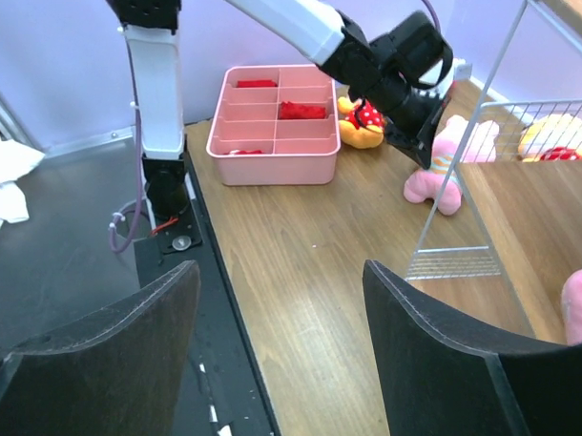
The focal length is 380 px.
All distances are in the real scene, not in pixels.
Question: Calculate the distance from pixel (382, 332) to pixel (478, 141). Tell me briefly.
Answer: Close to 0.636 m.

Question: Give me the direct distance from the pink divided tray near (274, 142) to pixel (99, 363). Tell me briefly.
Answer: Close to 0.646 m.

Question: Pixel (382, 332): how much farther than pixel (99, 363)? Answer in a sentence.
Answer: Pixel (382, 332) is farther by 0.042 m.

